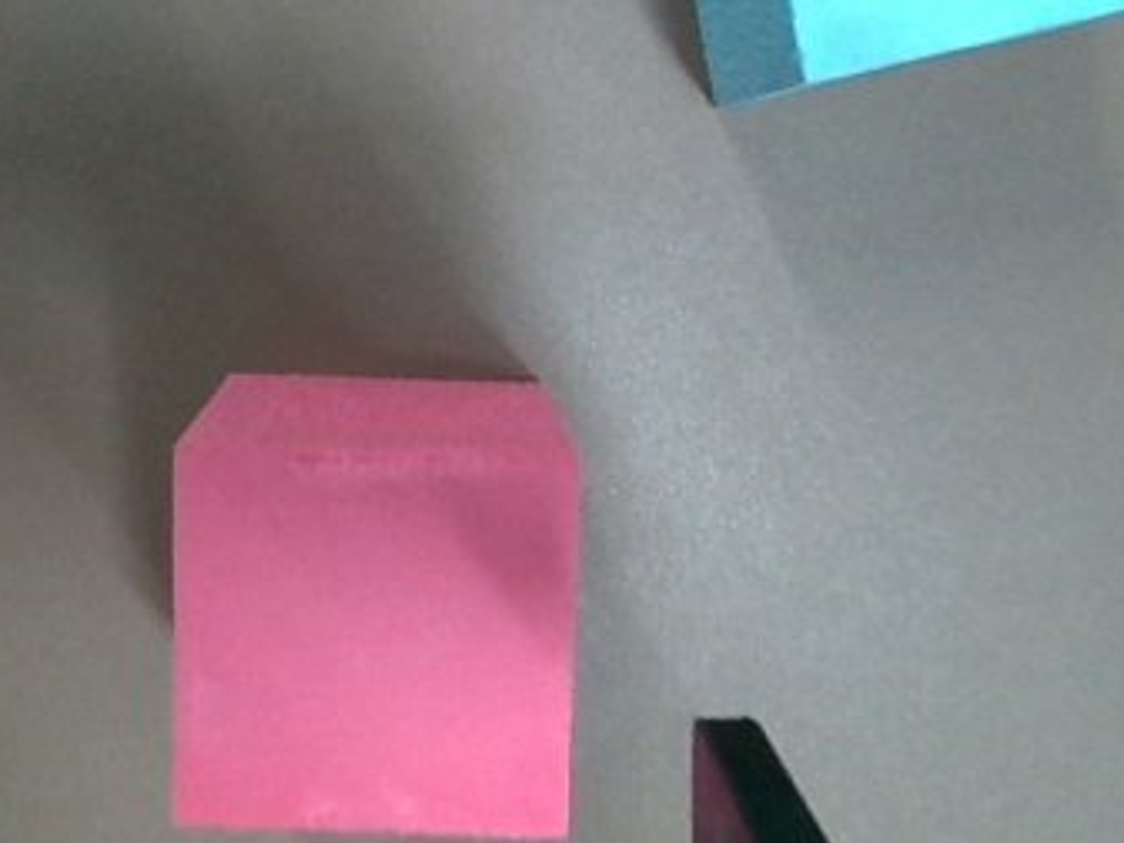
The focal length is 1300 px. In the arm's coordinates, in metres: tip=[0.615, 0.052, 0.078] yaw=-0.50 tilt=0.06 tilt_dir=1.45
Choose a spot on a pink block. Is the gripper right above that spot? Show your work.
Pink block: at (372, 526)
Where the gripper would land: (326, 663)
Offset right in the picture ≈ 0.007 m
Offset up in the picture ≈ 0.020 m
Picture right, in the arm's axes = (cos(yaw), sin(yaw)) = (cos(-0.50), sin(-0.50)) = (0.878, -0.479)
Picture up, in the arm's axes = (-sin(yaw), cos(yaw)) = (0.479, 0.878)
Move = offset right * picture right + offset up * picture up = 0.007 * (0.878, -0.479) + 0.020 * (0.479, 0.878) = (0.016, 0.014) m
Target = tip + move = (0.615, 0.052) + (0.016, 0.014) = (0.631, 0.066) m
Distance to move = sqrt(0.016^2 + 0.014^2) = 0.021 m
Lined up (within 0.02 m)? 0.021 >= 0.02, so no
